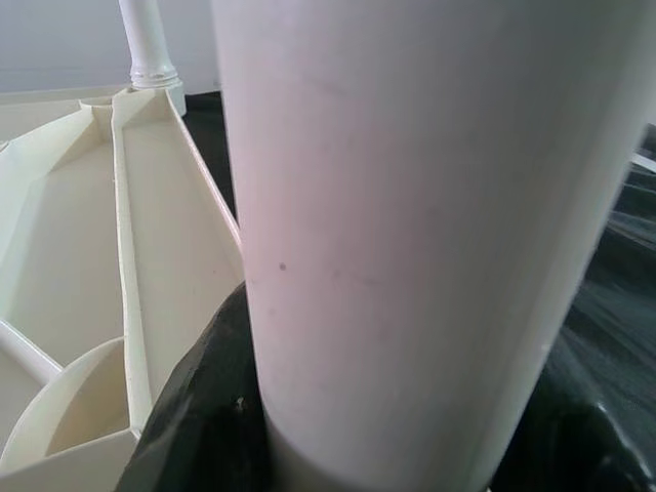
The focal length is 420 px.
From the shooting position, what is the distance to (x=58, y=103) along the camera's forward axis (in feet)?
1.157

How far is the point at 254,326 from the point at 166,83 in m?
0.377

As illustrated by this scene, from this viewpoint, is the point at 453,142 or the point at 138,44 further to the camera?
the point at 138,44

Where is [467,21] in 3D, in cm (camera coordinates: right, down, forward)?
(1.3, -2.1, 3.9)

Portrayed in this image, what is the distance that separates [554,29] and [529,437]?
5.2cm

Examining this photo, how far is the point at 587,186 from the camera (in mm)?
49

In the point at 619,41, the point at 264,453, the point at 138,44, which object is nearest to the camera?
the point at 619,41

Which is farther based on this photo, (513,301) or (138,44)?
(138,44)

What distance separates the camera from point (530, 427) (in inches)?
2.30

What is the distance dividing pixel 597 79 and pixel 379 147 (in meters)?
0.022

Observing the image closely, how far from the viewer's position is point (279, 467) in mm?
63

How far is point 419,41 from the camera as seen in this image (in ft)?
0.133

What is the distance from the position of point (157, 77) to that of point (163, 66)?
0.042 feet

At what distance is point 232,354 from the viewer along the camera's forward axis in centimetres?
6.2

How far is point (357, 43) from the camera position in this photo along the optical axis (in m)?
0.041

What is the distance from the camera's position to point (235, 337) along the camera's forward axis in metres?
0.065

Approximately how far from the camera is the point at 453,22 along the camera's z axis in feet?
0.128

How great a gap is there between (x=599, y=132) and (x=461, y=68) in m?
0.018

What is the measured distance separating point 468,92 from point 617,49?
1.5cm

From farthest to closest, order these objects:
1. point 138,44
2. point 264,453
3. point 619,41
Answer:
point 138,44
point 264,453
point 619,41

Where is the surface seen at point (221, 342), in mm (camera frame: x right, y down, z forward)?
(-16, 15, 63)

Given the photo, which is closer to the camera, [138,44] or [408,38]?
[408,38]

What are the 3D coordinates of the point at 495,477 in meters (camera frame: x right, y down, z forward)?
(0.024, 0.034, 0.061)
